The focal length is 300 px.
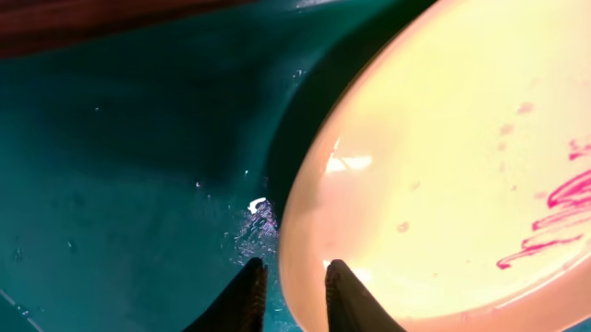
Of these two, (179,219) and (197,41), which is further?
(179,219)

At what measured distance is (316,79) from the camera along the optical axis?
0.314 feet

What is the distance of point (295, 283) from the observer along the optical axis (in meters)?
0.122

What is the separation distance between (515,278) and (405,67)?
12.7 centimetres

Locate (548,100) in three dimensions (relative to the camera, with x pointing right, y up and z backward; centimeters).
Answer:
(8.8, 2.4, -10.4)

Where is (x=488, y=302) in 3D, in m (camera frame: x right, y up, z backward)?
(0.099, -0.070, -0.153)

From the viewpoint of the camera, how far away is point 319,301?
128mm

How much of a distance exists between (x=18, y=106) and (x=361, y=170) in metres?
0.108

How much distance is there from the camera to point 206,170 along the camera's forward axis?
0.108 m

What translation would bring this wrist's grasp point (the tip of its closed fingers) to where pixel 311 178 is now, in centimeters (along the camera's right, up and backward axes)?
(0.6, 3.0, -0.8)

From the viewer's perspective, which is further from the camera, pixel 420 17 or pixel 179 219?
pixel 179 219

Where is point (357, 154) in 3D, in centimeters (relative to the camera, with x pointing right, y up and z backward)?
(2.0, 0.4, -10.1)

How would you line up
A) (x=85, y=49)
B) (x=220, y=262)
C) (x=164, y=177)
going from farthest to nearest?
(x=220, y=262) → (x=164, y=177) → (x=85, y=49)

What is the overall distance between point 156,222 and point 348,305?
8.0 centimetres

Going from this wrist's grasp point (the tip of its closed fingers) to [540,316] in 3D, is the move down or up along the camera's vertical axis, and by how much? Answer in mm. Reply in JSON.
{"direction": "down", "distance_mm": 43}

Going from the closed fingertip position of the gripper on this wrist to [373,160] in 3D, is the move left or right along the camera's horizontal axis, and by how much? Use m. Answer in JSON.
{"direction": "right", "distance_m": 0.027}

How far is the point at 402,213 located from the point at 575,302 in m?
0.117

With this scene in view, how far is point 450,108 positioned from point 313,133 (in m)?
0.046

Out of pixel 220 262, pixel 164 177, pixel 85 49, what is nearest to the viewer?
pixel 85 49

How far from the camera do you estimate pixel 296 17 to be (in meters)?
0.089

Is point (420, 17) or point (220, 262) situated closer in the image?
point (420, 17)

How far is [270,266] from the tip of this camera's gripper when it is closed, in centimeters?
3.6

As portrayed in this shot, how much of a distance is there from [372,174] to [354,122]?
0.068ft

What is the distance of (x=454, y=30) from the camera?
8.8 centimetres

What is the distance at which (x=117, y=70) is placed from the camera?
0.089 m

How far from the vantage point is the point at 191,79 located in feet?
0.307

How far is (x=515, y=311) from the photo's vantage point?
15.5 centimetres
